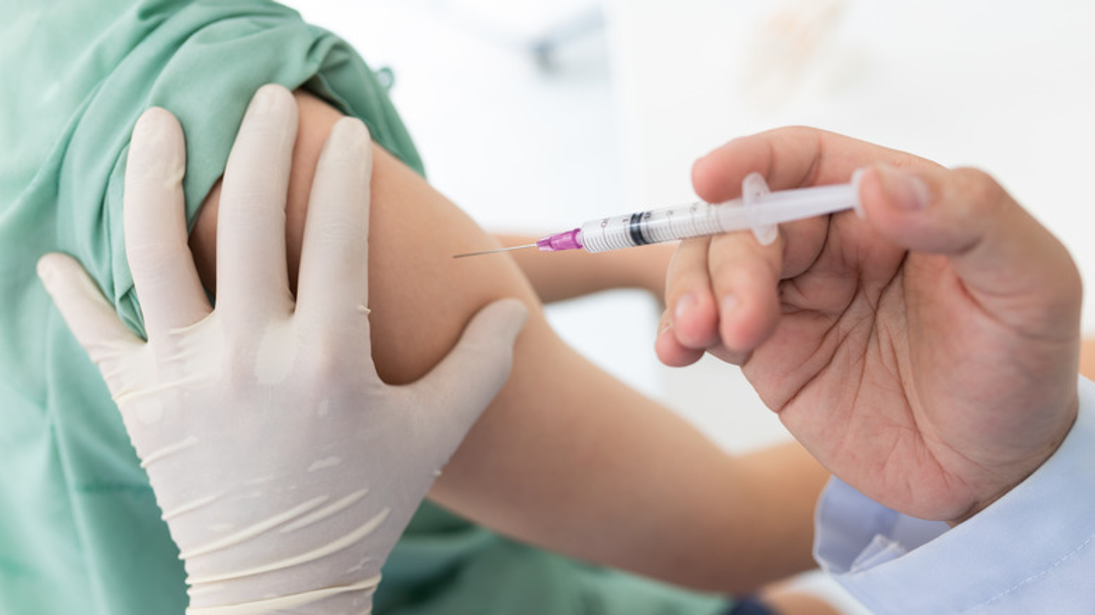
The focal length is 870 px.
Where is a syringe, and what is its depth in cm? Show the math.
Position in the image: (702, 218)
Opposite edges: (455, 257), (857, 193)
Size in pixels = √((857 - 455)² + (257 - 193)²) = 407 px
Real size ≈ 13.0 cm
Depth = focal length · real size / size in pixels = 870 · 13.0 / 407 = 27.8 cm
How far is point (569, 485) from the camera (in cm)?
41.3
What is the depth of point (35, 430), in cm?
39.4
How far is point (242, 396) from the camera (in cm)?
32.4
